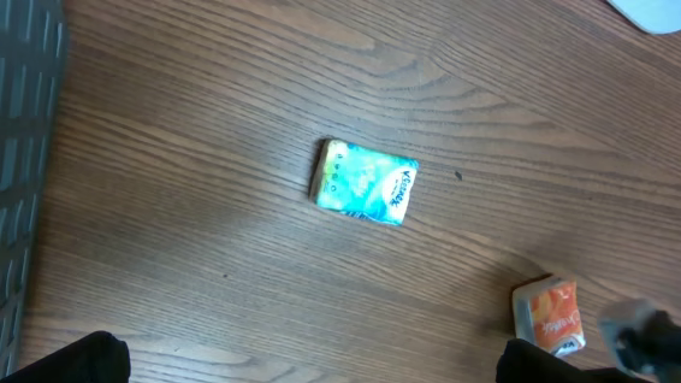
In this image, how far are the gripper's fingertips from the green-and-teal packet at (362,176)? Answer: about 217 millimetres
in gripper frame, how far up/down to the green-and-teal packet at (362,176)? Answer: 31 millimetres down
